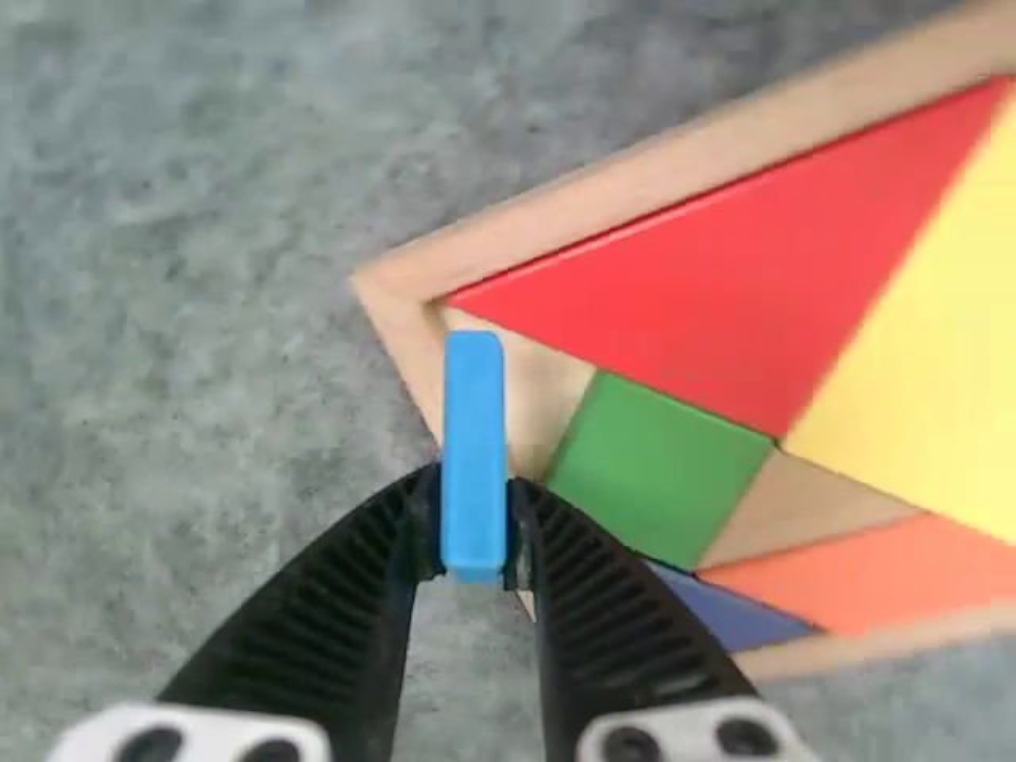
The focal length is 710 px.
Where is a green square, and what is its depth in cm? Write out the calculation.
Pixel: (656, 470)
Opposite edges: (570, 428), (733, 509)
Apparent size = sqrt((733 - 570)^2 + (509 - 428)^2) = 182 px
Real size ≈ 3.8 cm
Depth = focal length * real size / apparent size = 710 * 3.8 / 182 = 14.8 cm
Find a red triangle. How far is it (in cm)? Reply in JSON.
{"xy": [746, 284], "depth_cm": 12.6}
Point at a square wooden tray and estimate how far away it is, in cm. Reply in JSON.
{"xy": [635, 191], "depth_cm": 12.2}
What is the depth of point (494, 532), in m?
0.115
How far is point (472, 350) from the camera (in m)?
0.124
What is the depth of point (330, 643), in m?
0.088
